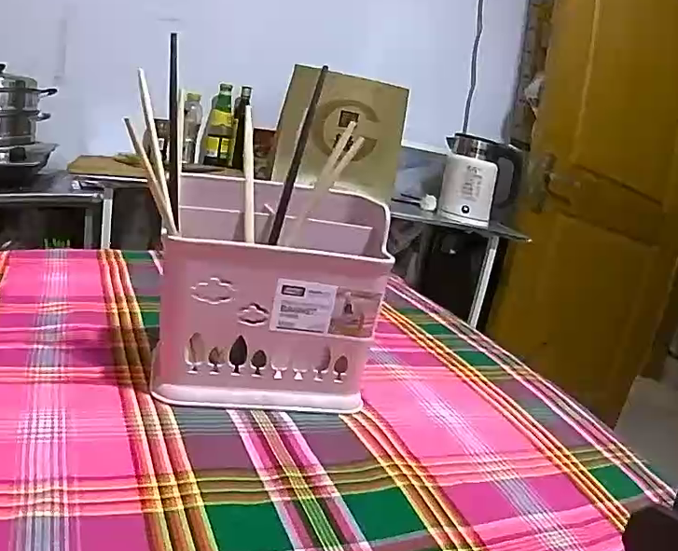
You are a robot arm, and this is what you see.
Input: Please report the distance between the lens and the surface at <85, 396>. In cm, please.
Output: It's 33.6 centimetres away.
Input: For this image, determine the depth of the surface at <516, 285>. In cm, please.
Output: About 169.9 centimetres from the camera.
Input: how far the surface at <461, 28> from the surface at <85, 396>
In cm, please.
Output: ~186.9 centimetres
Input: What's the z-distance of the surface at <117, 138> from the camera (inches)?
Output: 62.8 inches or so.
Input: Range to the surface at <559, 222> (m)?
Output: Maybe 1.702 metres.
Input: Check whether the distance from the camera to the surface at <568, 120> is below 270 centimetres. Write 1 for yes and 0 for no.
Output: 1
